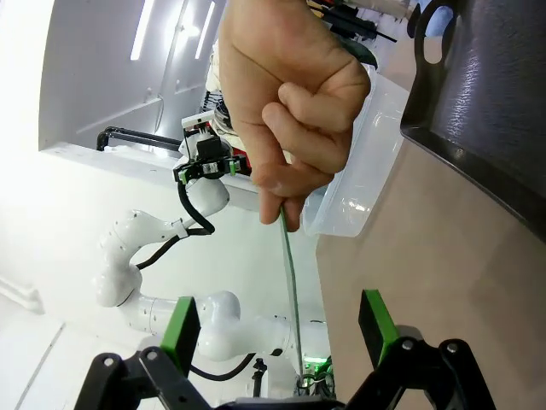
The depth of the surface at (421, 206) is 15.6 inches.
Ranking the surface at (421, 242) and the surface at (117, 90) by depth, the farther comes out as the surface at (117, 90).
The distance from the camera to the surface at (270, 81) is 7.6 inches.
